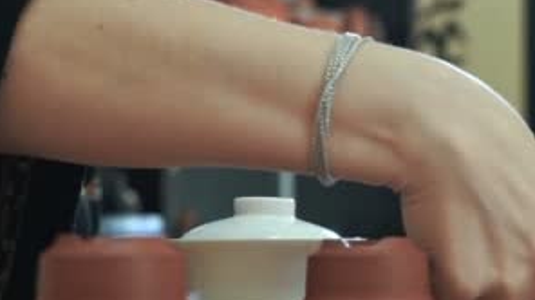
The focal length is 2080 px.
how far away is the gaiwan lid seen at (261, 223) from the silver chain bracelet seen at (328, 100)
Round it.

roughly 9 centimetres

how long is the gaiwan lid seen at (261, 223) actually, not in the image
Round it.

roughly 8 centimetres

